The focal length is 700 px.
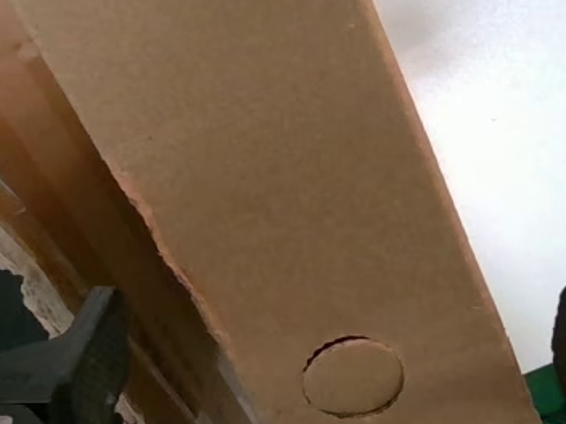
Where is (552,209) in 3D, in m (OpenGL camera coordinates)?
(0.151, 0.001, -0.393)

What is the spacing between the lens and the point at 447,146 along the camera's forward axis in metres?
0.38

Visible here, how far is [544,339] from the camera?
43.3cm

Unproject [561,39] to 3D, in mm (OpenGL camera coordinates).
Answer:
(138, 85, -354)

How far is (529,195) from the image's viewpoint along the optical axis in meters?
0.39

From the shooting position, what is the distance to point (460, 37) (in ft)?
1.16

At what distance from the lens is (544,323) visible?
0.43 meters

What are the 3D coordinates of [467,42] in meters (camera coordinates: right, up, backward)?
(0.092, 0.084, -0.355)

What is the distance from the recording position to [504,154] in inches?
14.96

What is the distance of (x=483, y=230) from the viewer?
1.310ft

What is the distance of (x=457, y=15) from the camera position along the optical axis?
1.149 ft

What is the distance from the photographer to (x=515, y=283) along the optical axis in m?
0.41
